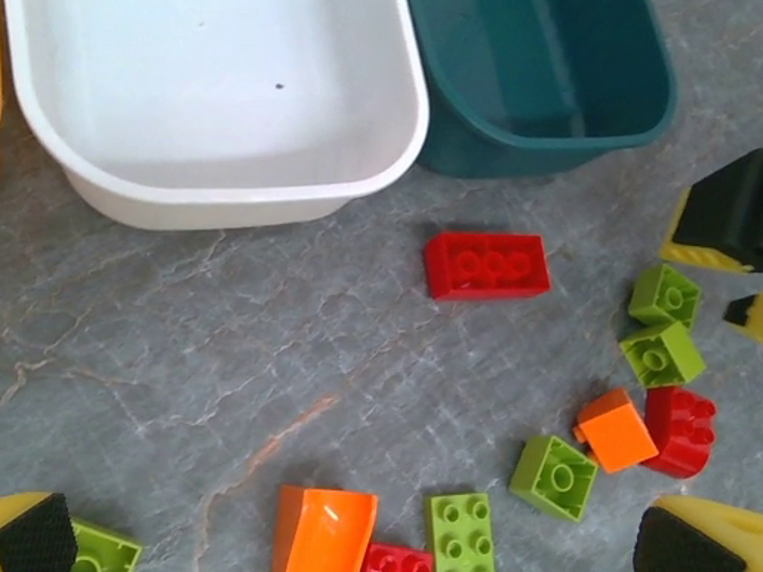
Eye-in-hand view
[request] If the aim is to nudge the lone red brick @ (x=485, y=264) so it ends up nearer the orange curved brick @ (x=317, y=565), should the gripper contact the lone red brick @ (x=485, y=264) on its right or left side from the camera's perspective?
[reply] right
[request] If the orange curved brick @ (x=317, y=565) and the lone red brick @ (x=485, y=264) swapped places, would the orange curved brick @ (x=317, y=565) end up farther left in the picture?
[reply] no
